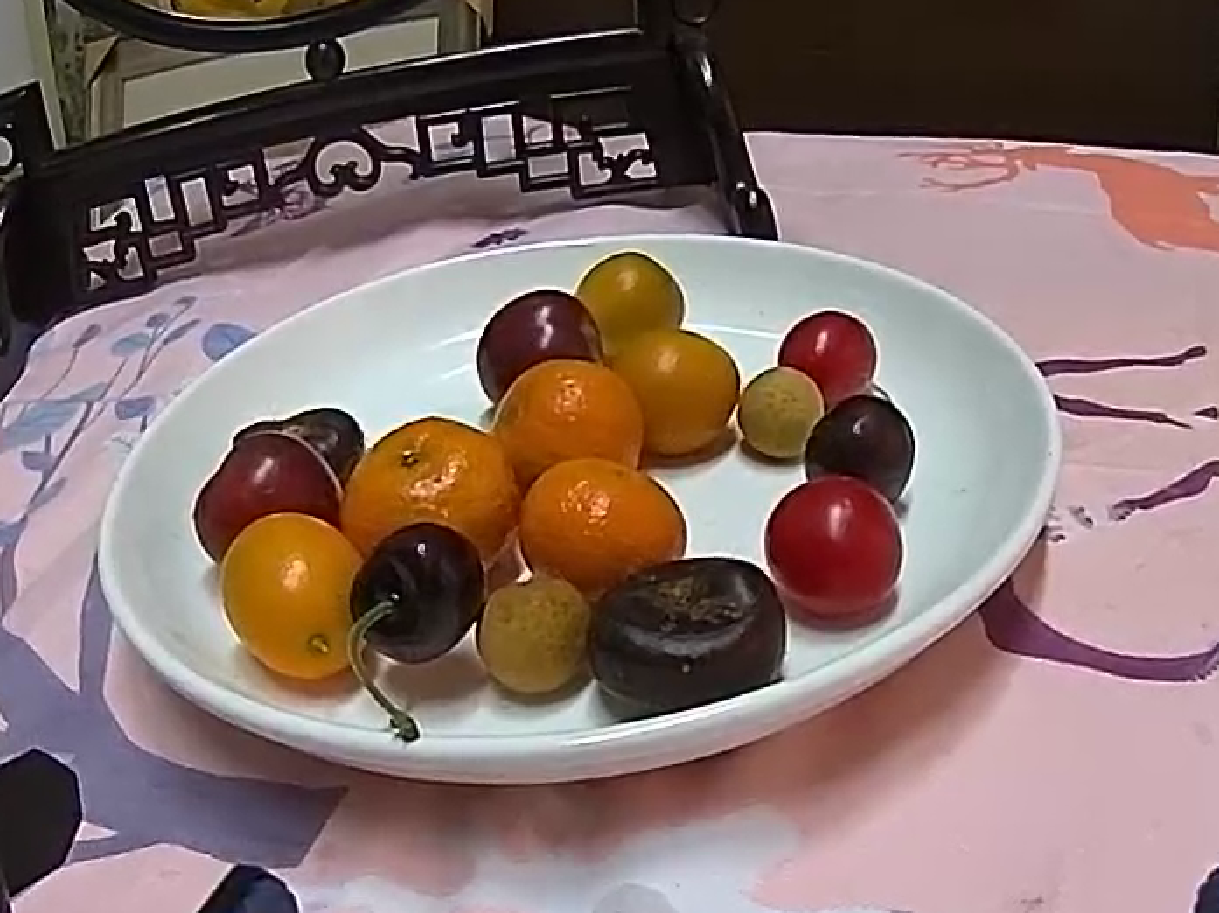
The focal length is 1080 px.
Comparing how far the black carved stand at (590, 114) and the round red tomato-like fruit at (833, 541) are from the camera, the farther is the black carved stand.
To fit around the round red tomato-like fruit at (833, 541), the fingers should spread 3.0 centimetres.
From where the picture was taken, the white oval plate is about 35.0 centimetres away.
